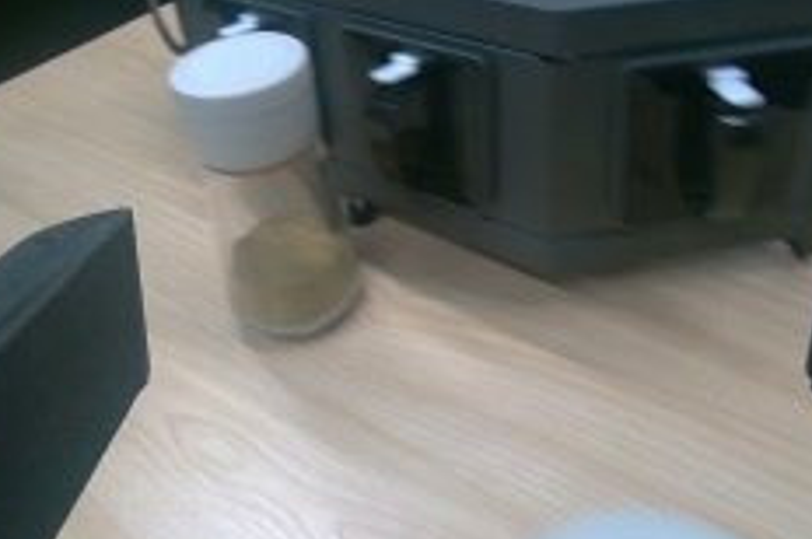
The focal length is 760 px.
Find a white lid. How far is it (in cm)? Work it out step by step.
Pixel: (239, 78)
Opposite edges: (184, 114), (314, 88)
Size in the image = √((314 − 184)² + (114 − 88)²) = 133 px
True size ≈ 5.4 cm
Distance = focal length × true size / size in the image = 760 × 5.4 / 133 = 30.9 cm
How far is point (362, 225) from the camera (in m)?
0.418
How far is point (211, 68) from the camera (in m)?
0.314
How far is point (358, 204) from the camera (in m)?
0.413
